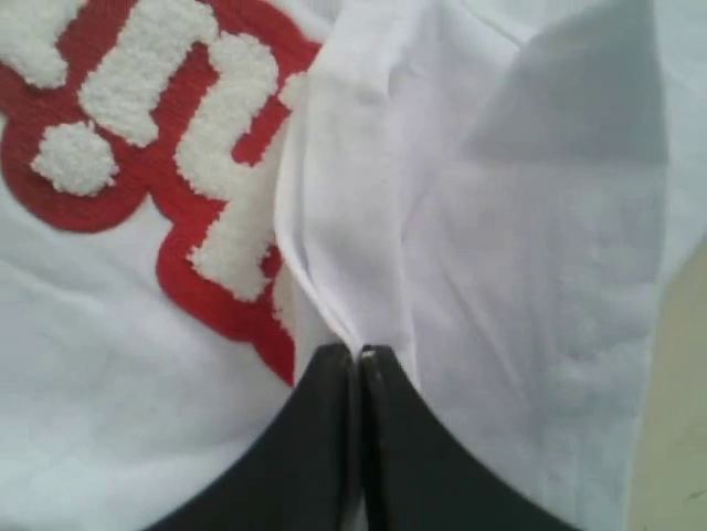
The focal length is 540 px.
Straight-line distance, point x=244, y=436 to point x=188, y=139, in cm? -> The distance is about 8.8 cm.
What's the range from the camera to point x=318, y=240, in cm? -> It's roughly 13.1 cm from the lens.
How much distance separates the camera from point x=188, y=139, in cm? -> Close to 15.5 cm.
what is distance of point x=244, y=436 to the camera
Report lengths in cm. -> Close to 16.1 cm.
